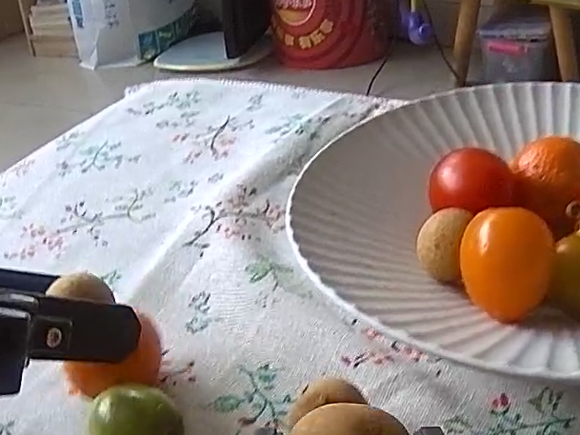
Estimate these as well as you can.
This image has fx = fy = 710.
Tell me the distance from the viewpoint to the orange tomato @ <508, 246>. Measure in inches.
8.9

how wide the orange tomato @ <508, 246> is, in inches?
1.2

